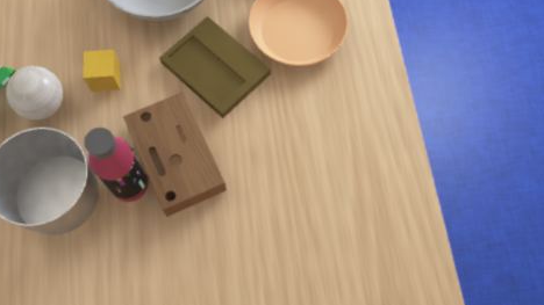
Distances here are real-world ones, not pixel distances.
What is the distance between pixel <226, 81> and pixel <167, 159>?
About 5.3 inches
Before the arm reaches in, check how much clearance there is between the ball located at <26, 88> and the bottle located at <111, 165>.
About 4.2 inches
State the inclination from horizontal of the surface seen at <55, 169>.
About 0 deg
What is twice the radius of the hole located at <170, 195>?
About 0.5 inches
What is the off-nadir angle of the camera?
About 21 deg
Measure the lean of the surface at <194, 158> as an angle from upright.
About 90 deg
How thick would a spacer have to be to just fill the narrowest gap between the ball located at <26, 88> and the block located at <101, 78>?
About 1.2 inches
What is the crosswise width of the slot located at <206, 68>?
About 1.8 inches
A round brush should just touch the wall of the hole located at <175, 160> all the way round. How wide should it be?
About 0.6 inches
